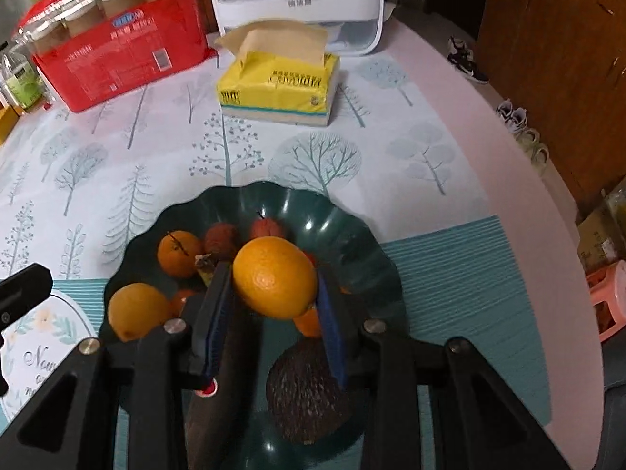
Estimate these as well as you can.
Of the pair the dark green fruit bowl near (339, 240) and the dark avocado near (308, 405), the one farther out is the dark green fruit bowl.
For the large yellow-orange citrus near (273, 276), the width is 35 millimetres.
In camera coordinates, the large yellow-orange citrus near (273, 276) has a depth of 104 millimetres.
